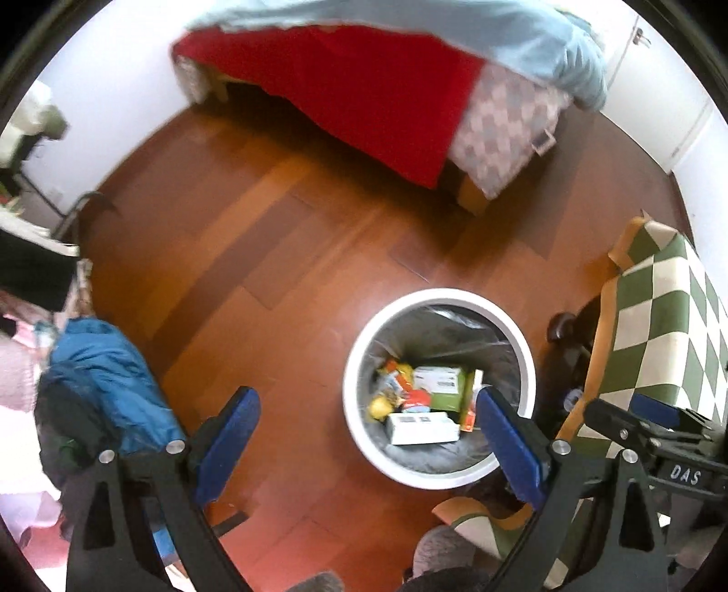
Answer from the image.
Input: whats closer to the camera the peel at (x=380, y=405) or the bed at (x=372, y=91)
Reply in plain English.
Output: Depth-wise, of the peel at (x=380, y=405) and the bed at (x=372, y=91), the nearer is the peel.
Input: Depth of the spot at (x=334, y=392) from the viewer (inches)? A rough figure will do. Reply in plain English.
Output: Along the camera's viewing axis, the spot at (x=334, y=392) is 23 inches out.
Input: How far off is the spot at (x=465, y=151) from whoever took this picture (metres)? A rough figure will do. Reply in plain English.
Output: In this image, the depth of the spot at (x=465, y=151) is roughly 0.50 metres.
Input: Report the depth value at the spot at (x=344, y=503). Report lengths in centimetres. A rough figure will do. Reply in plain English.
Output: The distance from the camera to the spot at (x=344, y=503) is 49 centimetres.
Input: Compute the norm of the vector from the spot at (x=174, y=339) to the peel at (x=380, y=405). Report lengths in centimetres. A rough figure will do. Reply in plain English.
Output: Between the spot at (x=174, y=339) and the peel at (x=380, y=405), the distance is 57 centimetres.
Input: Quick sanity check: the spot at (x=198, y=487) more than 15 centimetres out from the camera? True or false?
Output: false
